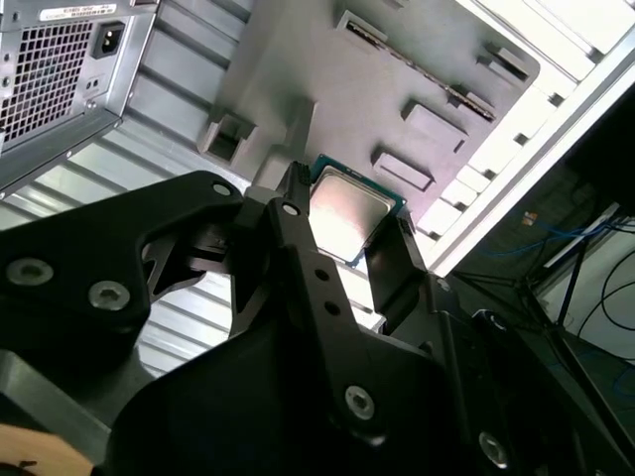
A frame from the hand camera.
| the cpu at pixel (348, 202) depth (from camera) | 14.5 centimetres |
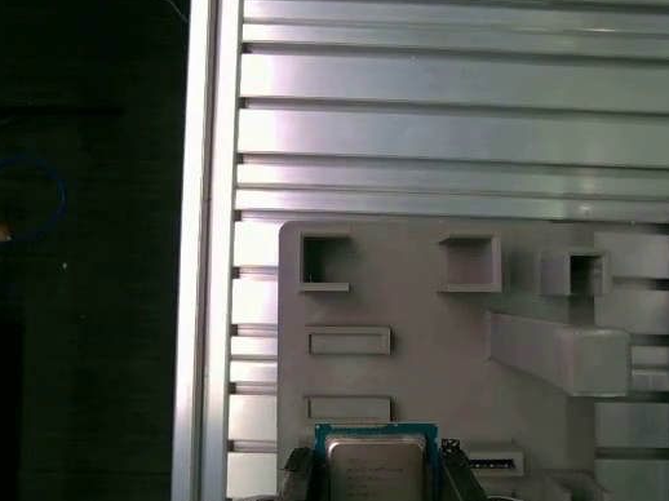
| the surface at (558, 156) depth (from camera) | 36.1 centimetres |
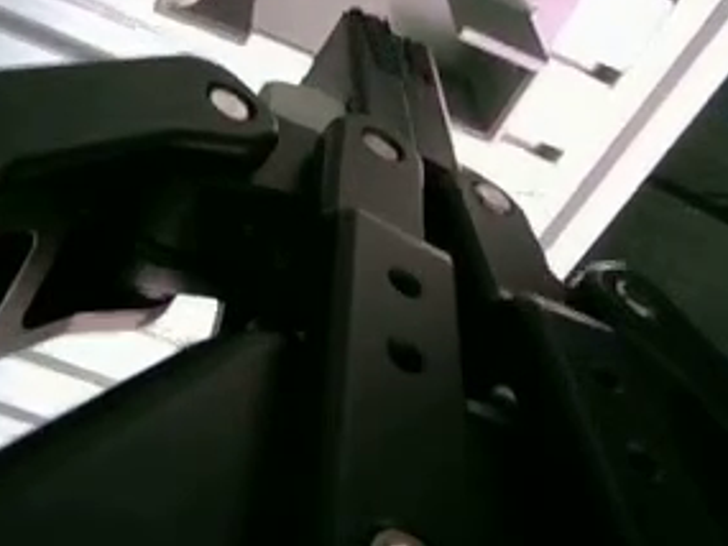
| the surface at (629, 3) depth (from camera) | 36.9 centimetres |
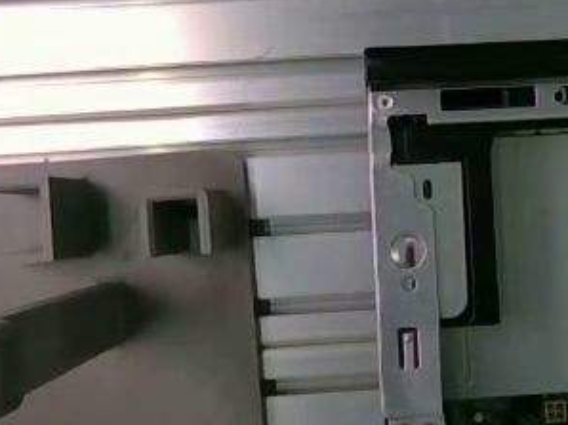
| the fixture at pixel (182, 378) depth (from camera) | 38.6 centimetres |
